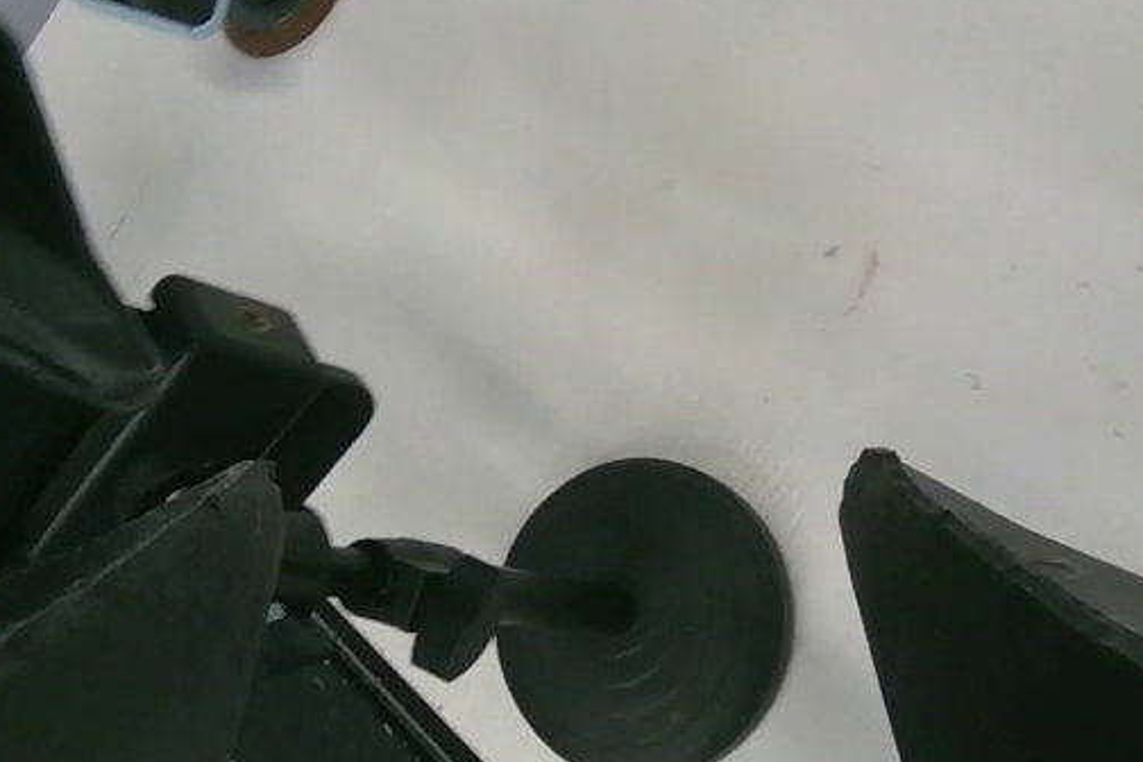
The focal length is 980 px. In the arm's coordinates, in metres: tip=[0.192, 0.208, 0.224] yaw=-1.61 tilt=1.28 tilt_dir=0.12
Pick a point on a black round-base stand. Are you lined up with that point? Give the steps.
Black round-base stand: at (642, 627)
Going straight down, the gripper lands at: (864, 608)
Error right in the picture ≈ -0.073 m
Error up in the picture ≈ -0.004 m
Picture right, in the arm's axes = (cos(yaw), sin(yaw)) = (cos(-1.61), sin(-1.61)) = (-0.039, -0.999)
Picture up, in the arm's axes = (-sin(yaw), cos(yaw)) = (0.999, -0.039)
Move = error right * picture right + error up * picture up = -0.073 * (-0.039, -0.999) + (-0.004) * (0.999, -0.039) = (-0.001, 0.073) m
Goal = tip + move = (0.192, 0.208) + (-0.001, 0.073) = (0.191, 0.281) m
Distance to move = sqrt((-0.001)^2 + 0.073^2) = 0.073 m
Lined up (within 0.02 m)? 0.073 >= 0.02, so no
